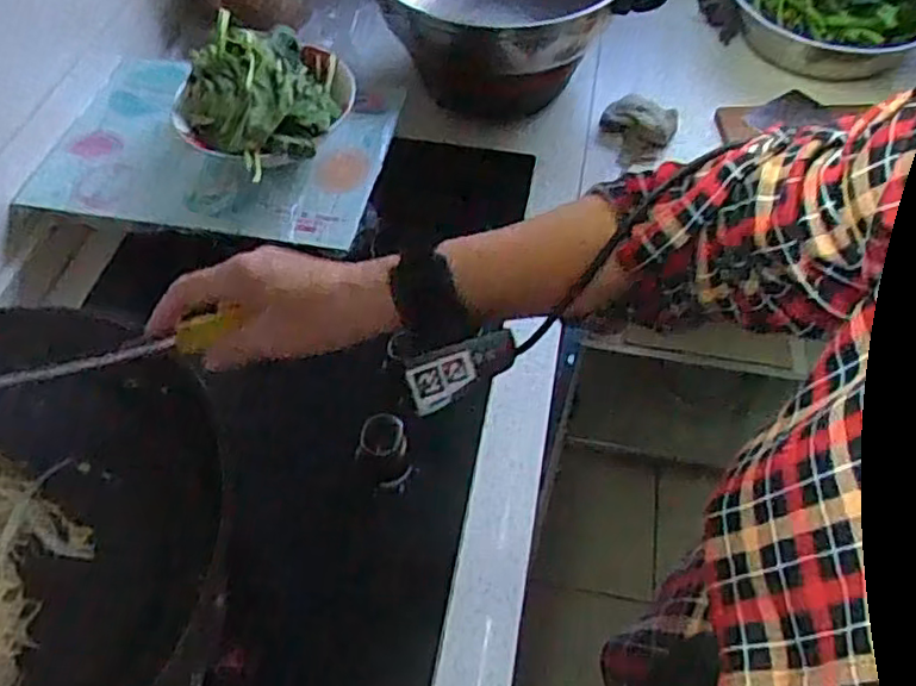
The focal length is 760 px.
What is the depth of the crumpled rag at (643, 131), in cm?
95.9
